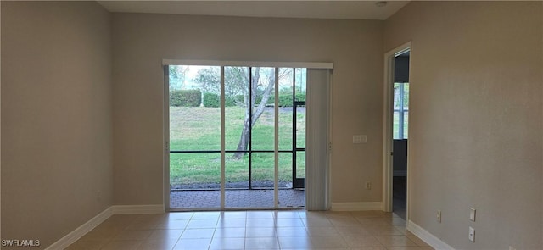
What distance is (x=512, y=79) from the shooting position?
206cm

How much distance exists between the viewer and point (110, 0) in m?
3.38

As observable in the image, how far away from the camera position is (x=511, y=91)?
2.07 meters

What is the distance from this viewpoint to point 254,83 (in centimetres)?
405

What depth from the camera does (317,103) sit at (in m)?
4.02

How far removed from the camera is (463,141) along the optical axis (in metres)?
2.53

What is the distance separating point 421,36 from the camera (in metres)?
3.14

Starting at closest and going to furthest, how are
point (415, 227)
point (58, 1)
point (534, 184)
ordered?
1. point (534, 184)
2. point (58, 1)
3. point (415, 227)

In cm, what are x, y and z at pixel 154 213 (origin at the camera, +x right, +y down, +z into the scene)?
(-161, 123, 389)

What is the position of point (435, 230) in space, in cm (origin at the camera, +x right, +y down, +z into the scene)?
(170, 110, 292)

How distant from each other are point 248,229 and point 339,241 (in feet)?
3.47

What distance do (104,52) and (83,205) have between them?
1.89m

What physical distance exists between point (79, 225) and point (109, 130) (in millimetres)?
1231

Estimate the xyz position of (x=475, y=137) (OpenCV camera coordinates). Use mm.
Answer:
(1735, 108, 2395)

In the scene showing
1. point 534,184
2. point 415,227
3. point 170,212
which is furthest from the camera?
point 170,212

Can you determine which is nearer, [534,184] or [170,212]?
[534,184]

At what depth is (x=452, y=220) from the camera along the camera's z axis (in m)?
2.67

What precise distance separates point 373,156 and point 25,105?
3987 mm

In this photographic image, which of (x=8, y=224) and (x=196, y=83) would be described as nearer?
(x=8, y=224)

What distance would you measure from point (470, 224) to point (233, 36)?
11.2 ft

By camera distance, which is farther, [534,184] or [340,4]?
[340,4]

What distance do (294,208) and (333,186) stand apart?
0.66m

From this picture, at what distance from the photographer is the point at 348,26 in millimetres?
4008
